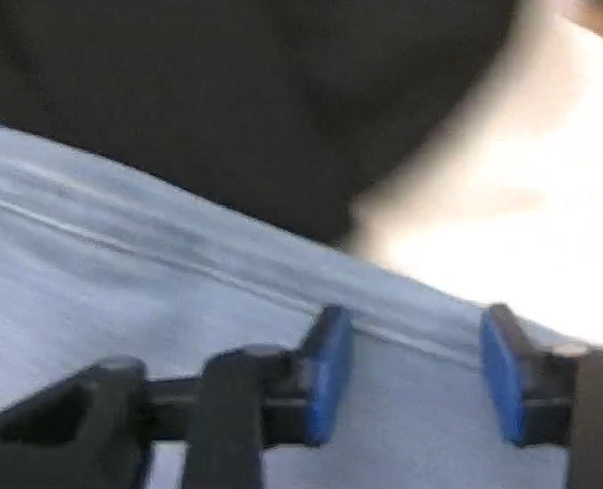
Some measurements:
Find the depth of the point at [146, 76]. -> 154 millimeters
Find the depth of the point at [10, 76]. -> 163 millimeters
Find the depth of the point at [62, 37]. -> 156 millimeters
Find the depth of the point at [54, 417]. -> 88 millimeters
